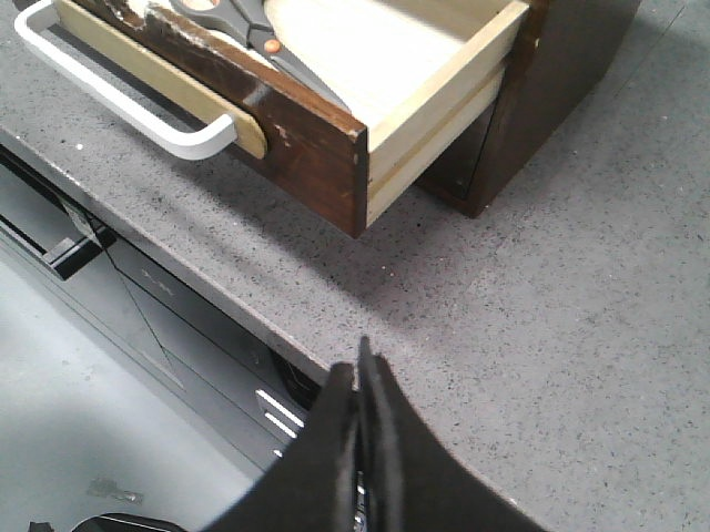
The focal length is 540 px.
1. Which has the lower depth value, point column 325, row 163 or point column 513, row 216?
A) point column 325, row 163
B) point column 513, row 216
A)
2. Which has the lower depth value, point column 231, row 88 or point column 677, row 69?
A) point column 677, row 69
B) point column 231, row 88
B)
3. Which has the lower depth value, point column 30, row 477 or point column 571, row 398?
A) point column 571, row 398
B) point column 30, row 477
A)
